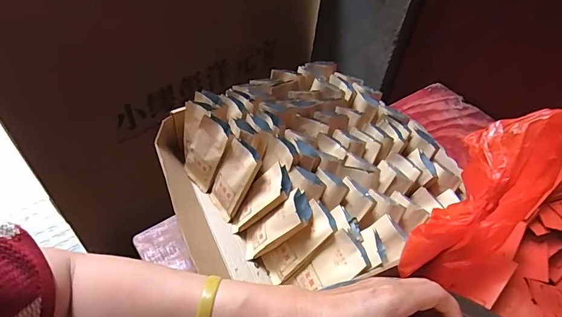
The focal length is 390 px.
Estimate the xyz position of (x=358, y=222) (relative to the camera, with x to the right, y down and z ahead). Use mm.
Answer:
(92, 76, 471)

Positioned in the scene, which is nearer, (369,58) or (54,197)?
(54,197)

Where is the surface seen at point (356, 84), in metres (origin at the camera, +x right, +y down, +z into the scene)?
(0.114, -0.111, 0.592)

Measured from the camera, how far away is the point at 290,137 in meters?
0.51

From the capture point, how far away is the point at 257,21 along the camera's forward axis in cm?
141.1

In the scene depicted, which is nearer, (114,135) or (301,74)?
(301,74)

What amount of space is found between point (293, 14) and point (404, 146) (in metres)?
1.03

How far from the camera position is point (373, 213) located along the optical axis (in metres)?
0.47

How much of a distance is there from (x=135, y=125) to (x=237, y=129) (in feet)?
1.23

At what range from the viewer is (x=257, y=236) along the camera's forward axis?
495 mm

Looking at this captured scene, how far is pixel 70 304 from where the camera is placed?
31.6cm

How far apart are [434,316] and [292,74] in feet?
1.25

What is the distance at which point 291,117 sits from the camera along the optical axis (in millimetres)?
542

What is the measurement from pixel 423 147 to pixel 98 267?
40.2 centimetres

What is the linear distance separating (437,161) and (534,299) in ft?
0.62

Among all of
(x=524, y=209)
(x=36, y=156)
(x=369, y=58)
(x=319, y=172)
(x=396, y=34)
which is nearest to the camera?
(x=524, y=209)

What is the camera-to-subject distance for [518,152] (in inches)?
12.48

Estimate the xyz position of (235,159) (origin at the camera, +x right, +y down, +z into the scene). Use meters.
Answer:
(-0.059, 0.001, 0.508)

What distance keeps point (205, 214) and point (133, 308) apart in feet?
0.77

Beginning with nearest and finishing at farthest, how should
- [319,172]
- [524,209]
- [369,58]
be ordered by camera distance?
[524,209] < [319,172] < [369,58]

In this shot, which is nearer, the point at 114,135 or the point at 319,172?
the point at 319,172

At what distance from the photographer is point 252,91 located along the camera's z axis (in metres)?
0.56

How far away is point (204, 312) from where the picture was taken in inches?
13.01
